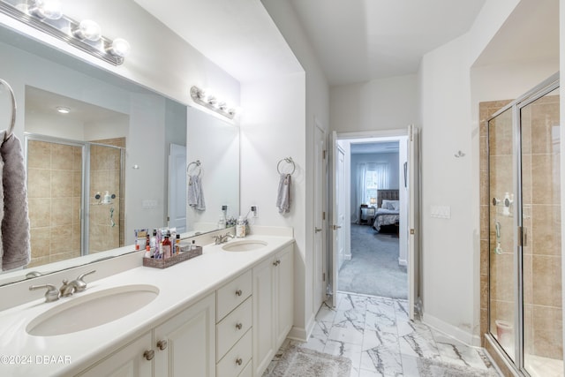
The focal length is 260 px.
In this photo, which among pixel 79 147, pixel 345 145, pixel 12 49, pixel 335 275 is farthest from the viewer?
pixel 345 145

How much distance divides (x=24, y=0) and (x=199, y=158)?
123cm

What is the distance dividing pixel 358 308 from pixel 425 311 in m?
0.66

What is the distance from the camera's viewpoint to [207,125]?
2141mm

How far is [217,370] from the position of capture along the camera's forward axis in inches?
48.8

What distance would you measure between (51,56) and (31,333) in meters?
1.12

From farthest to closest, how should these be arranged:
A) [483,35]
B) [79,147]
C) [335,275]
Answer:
[335,275] → [483,35] → [79,147]

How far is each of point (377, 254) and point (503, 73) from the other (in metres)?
3.74

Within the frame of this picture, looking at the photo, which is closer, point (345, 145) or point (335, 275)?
point (335, 275)

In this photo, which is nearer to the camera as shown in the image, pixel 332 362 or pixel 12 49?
pixel 12 49

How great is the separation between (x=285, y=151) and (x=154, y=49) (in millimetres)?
1218

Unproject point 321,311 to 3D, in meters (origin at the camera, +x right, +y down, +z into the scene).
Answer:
(0.43, 1.36, 2.84)

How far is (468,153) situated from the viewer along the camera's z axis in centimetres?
224

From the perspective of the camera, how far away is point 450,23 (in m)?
2.17

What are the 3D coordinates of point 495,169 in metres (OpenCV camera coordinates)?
(1.76, -0.16, 2.12)

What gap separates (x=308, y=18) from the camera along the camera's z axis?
2.10 meters

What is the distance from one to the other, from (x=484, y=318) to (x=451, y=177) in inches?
48.5

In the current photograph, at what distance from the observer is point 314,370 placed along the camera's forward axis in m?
1.87

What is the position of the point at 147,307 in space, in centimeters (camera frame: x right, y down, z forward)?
(-49, 44, 94)

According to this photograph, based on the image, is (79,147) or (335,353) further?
(335,353)

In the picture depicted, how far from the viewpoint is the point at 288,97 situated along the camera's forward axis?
2.31m

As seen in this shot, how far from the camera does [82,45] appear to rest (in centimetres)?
121

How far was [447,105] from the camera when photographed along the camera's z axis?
2406mm
